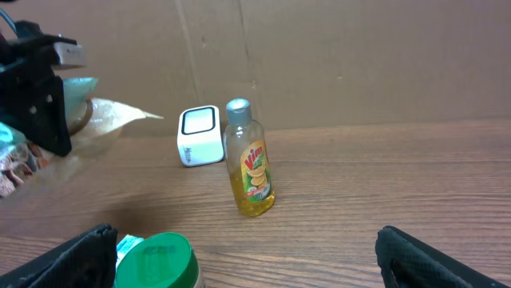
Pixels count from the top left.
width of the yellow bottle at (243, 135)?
~5.5 centimetres
